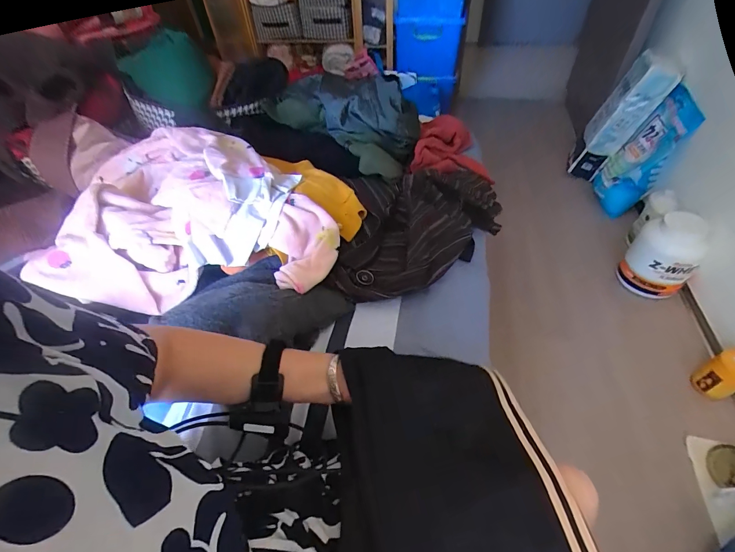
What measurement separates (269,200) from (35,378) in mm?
500

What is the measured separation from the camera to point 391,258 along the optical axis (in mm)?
661

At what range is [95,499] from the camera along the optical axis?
165 mm

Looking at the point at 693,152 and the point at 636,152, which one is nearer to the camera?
the point at 693,152

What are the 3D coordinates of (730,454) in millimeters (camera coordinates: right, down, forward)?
(913, 449, 879)

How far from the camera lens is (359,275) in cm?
65.5

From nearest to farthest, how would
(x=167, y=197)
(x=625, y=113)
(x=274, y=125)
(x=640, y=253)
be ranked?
(x=167, y=197) < (x=274, y=125) < (x=640, y=253) < (x=625, y=113)

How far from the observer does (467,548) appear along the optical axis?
350 millimetres

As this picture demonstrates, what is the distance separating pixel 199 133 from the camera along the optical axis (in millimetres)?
712

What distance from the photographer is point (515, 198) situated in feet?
4.658

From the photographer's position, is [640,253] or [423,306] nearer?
[423,306]

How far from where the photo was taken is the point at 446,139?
3.068ft

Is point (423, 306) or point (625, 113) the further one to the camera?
point (625, 113)

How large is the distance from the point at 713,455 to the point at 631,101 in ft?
4.271

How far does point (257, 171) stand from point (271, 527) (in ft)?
1.832

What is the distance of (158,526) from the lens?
0.585 ft

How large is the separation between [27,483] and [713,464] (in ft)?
4.275

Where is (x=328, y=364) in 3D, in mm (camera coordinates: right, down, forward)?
(-47, 107, 423)

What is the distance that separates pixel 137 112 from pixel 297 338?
0.771 metres

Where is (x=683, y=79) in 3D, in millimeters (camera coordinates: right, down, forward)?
(1203, -749, 1328)

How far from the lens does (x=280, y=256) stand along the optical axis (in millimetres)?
667

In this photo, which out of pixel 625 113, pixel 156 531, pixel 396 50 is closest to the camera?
pixel 156 531

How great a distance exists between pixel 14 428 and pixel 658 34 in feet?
6.711
